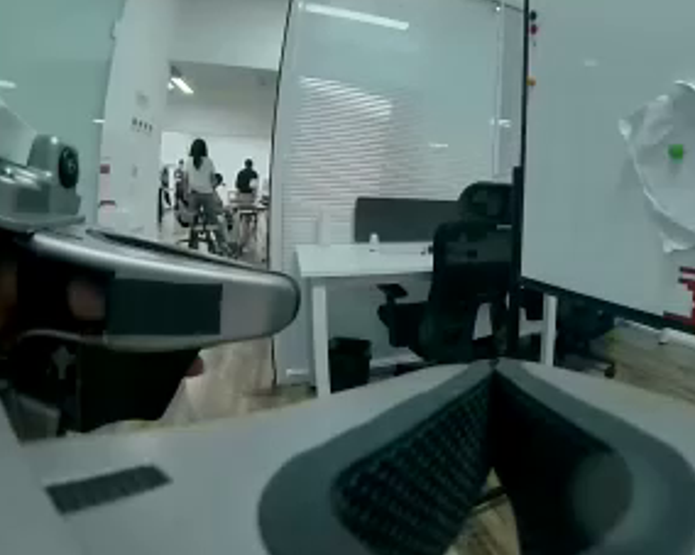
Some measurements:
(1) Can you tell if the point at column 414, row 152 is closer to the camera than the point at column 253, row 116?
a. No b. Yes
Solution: b.
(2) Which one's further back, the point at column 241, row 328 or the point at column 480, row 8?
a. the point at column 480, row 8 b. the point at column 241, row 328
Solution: a.
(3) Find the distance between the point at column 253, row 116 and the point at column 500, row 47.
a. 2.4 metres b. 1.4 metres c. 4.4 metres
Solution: a.
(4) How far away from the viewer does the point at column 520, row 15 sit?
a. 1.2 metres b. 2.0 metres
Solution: b.
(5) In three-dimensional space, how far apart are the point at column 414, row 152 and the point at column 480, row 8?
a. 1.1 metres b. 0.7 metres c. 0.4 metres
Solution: a.
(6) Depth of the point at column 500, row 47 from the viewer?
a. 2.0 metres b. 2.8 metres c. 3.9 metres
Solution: a.
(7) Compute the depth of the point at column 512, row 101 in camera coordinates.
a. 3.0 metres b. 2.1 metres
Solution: b.
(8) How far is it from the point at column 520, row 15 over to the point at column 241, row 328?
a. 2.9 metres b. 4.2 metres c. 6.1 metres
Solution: a.
